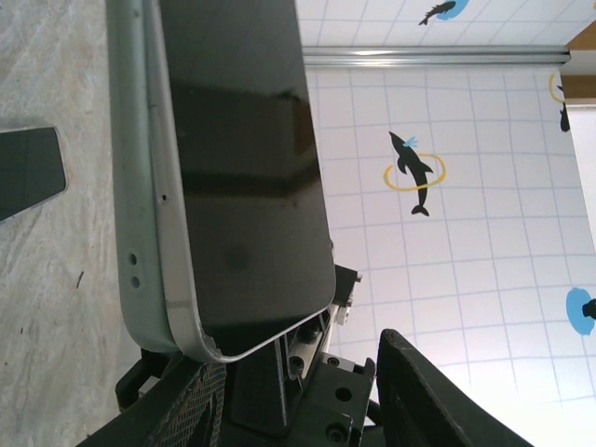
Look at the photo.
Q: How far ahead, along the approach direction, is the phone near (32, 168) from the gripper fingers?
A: 26.0cm
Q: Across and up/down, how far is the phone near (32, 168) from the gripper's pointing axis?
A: Left by 25.5cm, then down by 3.7cm
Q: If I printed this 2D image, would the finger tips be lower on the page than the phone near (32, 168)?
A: Yes
